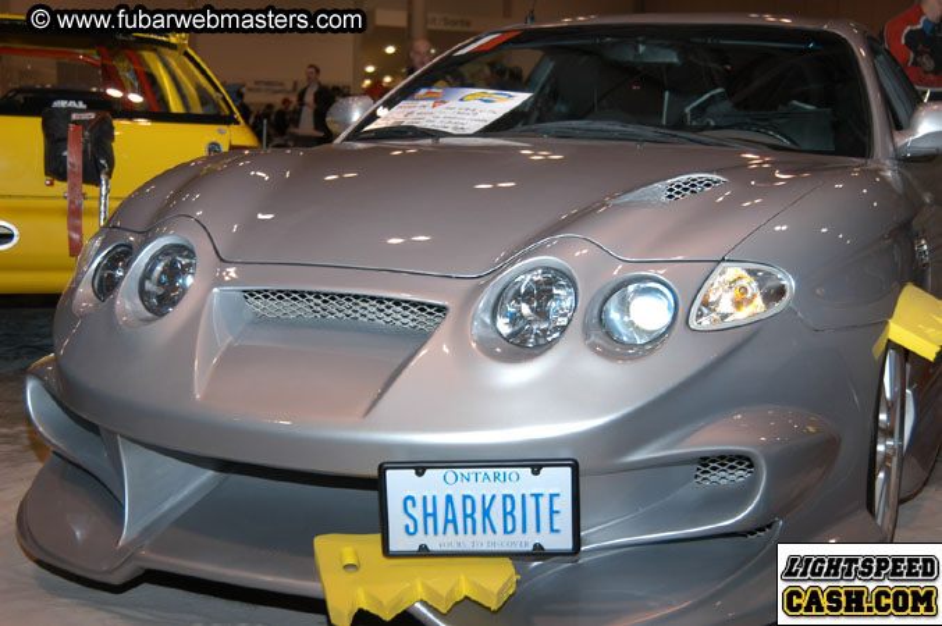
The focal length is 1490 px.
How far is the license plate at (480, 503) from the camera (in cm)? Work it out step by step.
Edges: (380, 511), (580, 508)
Physical size ≈ 31.4 cm
Size in the image = √((580 − 380)² + (511 − 508)²) = 200 px
Depth = focal length × physical size ÷ size in the image = 1490 × 31.4 ÷ 200 = 233.9 cm
